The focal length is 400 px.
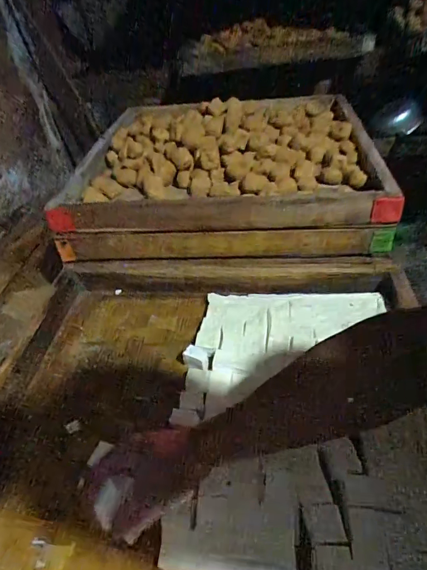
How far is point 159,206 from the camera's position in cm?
69.1

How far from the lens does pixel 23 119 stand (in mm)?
1247

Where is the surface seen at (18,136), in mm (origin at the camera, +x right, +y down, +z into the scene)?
(-614, -468, 1263)

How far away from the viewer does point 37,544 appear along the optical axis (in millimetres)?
428

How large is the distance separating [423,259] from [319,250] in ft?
0.553

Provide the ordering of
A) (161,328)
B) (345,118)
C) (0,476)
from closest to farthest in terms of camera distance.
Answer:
(0,476) < (161,328) < (345,118)

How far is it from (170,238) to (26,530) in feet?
1.552

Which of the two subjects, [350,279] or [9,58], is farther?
[9,58]

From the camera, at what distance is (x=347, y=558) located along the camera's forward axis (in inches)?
15.52

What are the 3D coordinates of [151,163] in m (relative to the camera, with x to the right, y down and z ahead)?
(-0.134, -0.263, 0.867)

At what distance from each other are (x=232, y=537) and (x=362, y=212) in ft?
1.684

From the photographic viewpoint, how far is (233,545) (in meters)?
0.403

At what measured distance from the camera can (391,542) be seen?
40.1cm

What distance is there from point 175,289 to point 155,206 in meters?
0.151

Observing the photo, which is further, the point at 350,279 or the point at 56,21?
the point at 56,21

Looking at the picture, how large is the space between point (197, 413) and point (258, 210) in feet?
1.126

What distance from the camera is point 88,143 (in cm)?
145.1

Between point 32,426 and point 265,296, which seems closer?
point 32,426

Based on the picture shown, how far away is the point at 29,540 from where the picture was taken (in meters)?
0.431

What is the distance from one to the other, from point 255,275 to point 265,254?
4.4 centimetres

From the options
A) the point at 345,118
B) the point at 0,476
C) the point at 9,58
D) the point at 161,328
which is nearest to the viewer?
the point at 0,476

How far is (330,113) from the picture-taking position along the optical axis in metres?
0.975

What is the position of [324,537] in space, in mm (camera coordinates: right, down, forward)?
(112, 255, 405)
